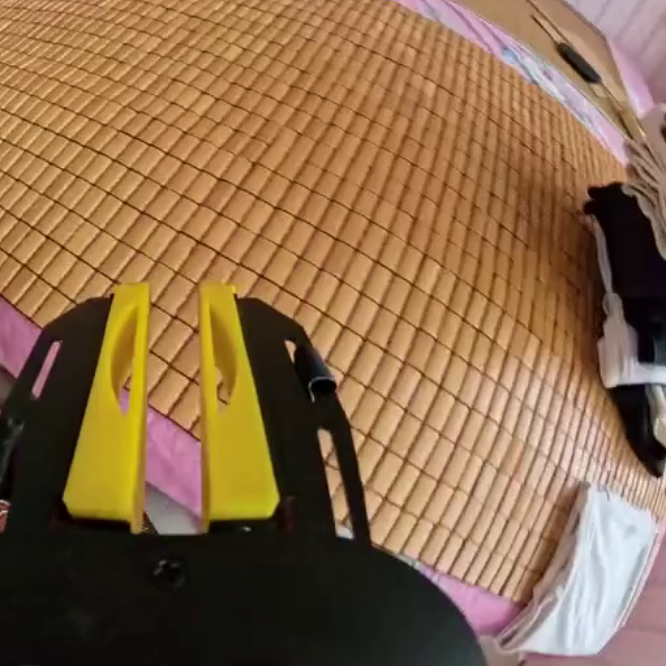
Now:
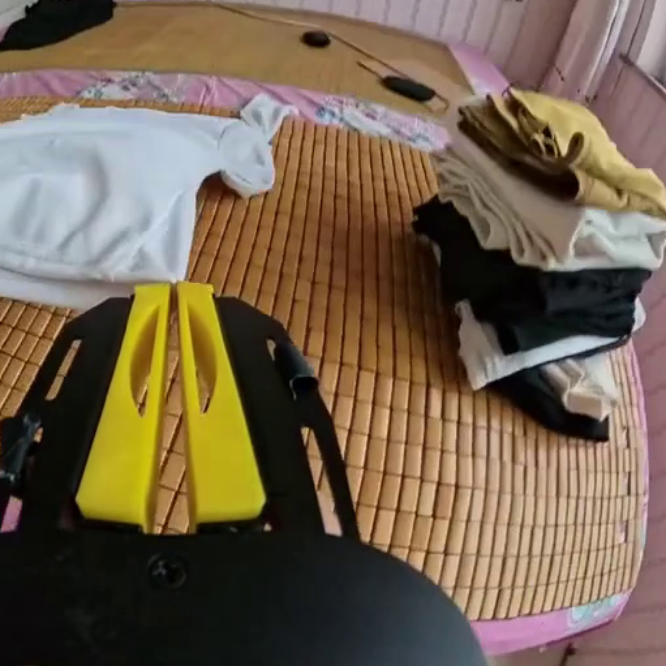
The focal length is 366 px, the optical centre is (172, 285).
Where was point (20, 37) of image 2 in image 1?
out of view
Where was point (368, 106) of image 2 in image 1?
[544, 64]
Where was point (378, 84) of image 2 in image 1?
[551, 46]
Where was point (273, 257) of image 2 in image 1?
[466, 182]
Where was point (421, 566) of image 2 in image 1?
[521, 547]
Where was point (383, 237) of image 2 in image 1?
[558, 204]
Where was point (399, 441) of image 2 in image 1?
[542, 417]
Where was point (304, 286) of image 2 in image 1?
[492, 225]
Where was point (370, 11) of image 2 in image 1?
out of view
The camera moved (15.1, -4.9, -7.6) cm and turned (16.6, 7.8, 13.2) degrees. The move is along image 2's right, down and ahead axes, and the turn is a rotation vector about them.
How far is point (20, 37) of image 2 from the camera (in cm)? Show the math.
Same point in image 1: out of view, so can't triangulate
Depth by eye ~ 123.4 cm
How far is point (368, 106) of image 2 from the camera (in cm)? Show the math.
Same point in image 1: (544, 64)
Lens distortion: too large to triangulate
Depth by eye ~ 78.9 cm
